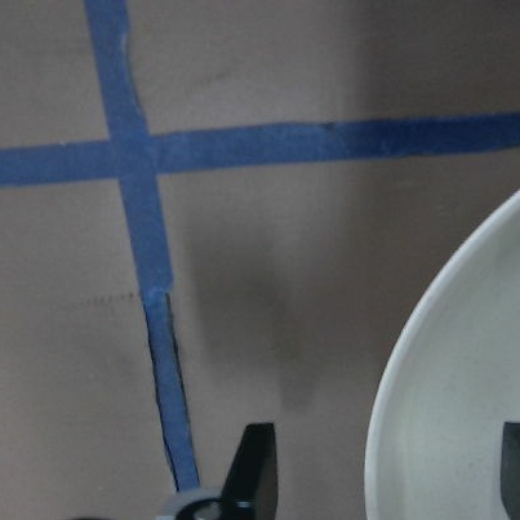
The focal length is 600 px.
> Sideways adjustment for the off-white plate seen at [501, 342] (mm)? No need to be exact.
Should be 32 millimeters right.
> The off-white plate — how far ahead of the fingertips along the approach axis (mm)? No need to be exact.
19 millimeters or so.
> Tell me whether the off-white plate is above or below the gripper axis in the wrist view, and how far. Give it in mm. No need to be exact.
Target offset 25 millimeters up.
